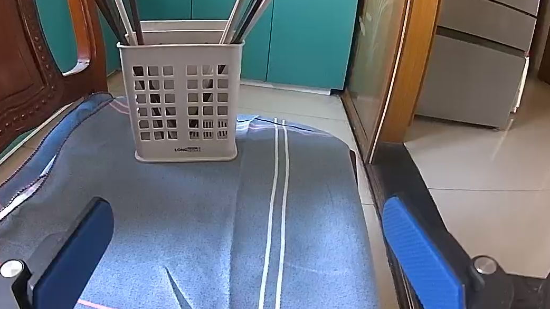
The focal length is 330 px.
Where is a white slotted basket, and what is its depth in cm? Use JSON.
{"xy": [182, 81], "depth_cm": 36.9}
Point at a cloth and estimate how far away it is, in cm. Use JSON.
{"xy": [227, 308], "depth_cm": 22.5}
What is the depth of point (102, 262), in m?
0.25
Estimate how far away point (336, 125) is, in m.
1.48
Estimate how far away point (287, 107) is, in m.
1.60
